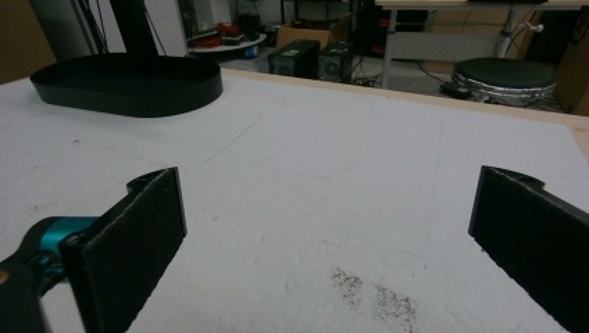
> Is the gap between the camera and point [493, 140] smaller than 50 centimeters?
Yes
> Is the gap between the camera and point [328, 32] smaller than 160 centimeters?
No
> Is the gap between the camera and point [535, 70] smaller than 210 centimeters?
Yes
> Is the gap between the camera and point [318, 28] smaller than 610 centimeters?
Yes
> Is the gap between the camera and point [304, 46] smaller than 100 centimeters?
No
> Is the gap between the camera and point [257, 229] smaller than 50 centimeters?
Yes
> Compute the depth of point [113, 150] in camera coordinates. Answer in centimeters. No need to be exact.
32
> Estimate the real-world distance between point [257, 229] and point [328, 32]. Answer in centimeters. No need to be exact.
248
